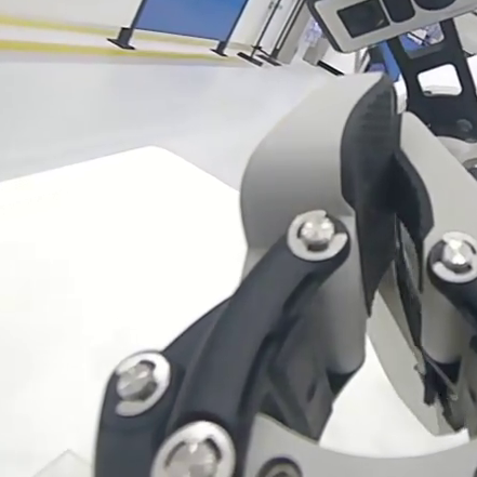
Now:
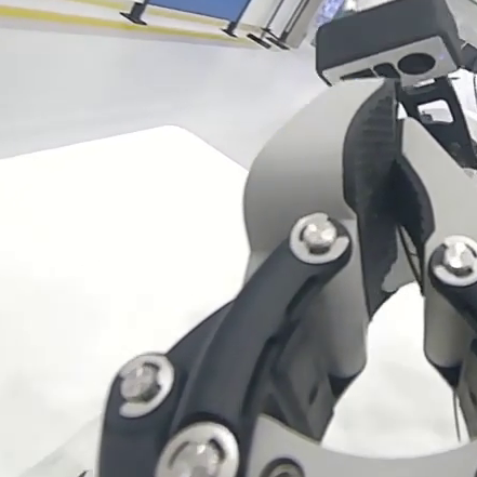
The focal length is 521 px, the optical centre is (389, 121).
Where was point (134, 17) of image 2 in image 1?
[122, 43]
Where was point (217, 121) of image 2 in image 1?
[211, 141]
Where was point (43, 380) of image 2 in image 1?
[5, 418]
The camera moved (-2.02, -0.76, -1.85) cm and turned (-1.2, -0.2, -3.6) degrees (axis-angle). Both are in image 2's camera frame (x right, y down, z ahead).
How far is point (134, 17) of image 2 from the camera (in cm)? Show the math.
In image 1: (122, 43)
Lens distortion: too large to triangulate
Depth by eye: about 309.4 cm
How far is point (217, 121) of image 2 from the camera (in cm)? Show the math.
In image 1: (211, 141)
Lens distortion: small
Without the rotation = (211, 141) rotated by (1.2, 0.2, 3.6) degrees = (213, 119)
Parallax in x = 213 - 217 = -4 px, too small to triangulate
Depth by eye: about 253.5 cm
